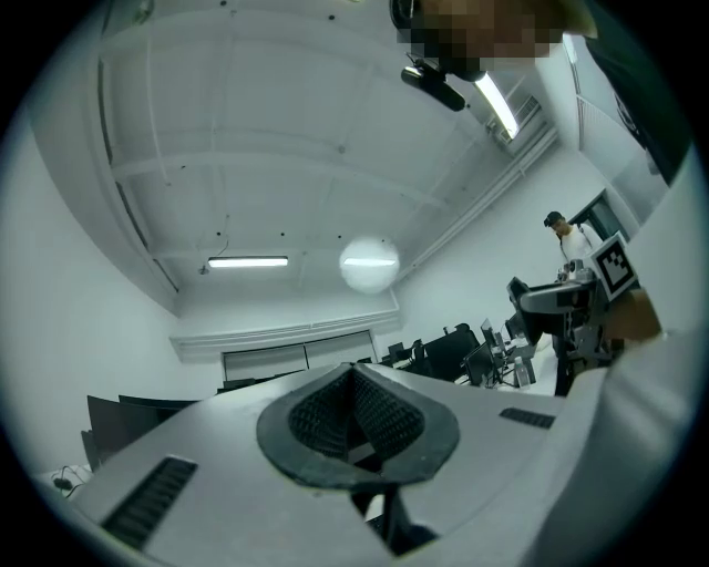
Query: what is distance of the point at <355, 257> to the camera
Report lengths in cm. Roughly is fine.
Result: 313
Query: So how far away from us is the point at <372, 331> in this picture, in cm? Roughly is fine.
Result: 463
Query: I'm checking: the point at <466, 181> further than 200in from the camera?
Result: no
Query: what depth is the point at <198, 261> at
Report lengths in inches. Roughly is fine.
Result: 101
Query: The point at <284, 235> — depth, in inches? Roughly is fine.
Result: 112
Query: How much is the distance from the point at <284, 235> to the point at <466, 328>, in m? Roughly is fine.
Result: 3.66
